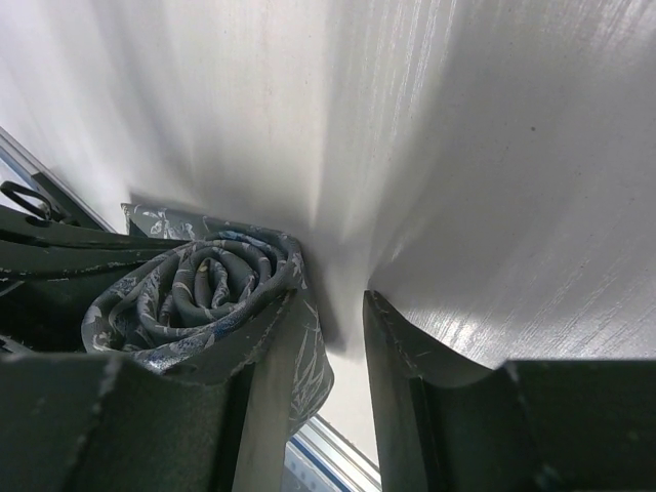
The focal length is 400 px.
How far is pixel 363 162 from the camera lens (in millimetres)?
118

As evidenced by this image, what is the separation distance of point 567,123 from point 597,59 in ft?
0.040

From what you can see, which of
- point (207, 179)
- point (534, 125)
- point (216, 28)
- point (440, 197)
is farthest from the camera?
point (207, 179)

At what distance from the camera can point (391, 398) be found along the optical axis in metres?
0.089

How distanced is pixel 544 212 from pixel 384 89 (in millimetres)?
49

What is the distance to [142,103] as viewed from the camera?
18.8cm

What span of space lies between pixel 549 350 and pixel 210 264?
126 millimetres

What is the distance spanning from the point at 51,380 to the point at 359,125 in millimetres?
97

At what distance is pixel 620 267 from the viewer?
0.086 meters

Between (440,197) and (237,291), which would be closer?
(440,197)

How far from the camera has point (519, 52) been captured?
78mm

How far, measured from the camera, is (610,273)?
88 millimetres

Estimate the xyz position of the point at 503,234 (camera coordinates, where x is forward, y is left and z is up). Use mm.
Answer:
(100, -44, 0)

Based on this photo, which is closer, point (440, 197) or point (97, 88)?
point (440, 197)

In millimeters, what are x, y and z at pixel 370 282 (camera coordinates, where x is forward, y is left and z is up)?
(144, -15, -17)

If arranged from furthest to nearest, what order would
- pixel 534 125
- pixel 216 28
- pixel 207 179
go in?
pixel 207 179, pixel 216 28, pixel 534 125

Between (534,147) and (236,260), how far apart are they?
0.114 meters

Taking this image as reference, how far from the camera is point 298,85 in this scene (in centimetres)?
12.0

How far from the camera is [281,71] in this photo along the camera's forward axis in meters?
0.122

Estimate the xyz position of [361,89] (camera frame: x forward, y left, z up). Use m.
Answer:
(0.106, -0.008, 0.039)

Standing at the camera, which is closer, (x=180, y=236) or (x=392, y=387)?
(x=392, y=387)

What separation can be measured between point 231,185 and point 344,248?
0.062m

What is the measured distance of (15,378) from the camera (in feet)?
0.106
